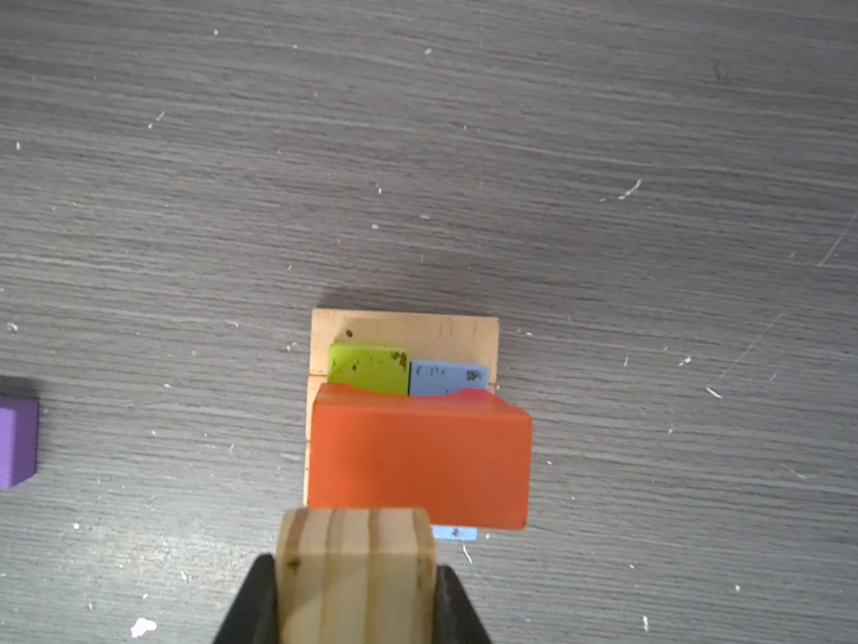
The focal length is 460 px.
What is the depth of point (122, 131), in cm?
19.3
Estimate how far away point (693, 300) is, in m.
0.20
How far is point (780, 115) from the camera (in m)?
0.19
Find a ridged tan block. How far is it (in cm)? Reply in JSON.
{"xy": [358, 558], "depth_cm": 8.2}
